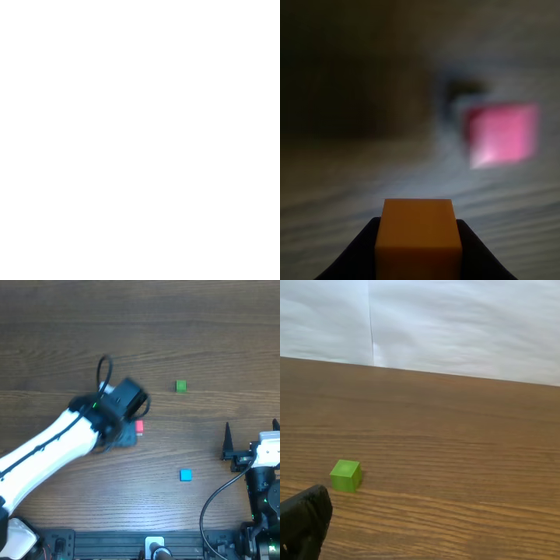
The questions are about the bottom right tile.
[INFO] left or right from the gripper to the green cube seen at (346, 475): Left.
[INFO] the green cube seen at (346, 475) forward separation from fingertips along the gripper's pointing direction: 0.134 meters.
